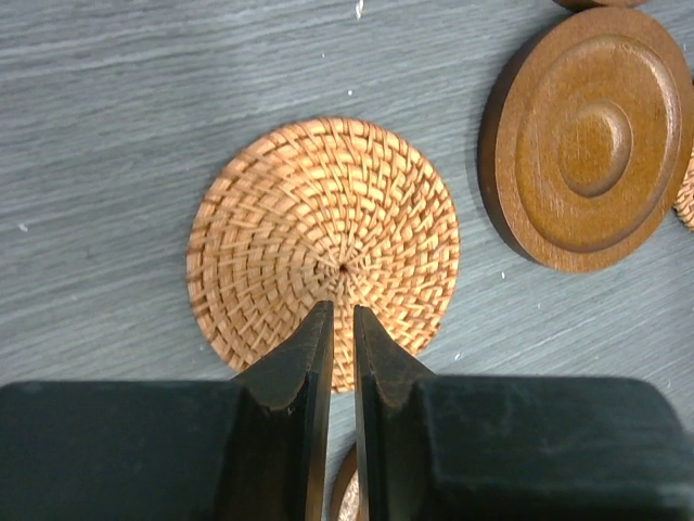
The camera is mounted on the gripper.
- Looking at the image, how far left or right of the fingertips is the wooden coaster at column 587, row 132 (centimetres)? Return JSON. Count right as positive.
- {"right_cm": 10.4}
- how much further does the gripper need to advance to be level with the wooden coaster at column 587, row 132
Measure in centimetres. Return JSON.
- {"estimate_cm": 7.6}
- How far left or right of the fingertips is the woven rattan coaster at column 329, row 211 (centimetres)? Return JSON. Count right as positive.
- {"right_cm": -0.5}
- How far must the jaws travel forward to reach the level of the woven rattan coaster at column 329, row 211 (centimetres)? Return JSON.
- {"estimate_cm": 3.1}
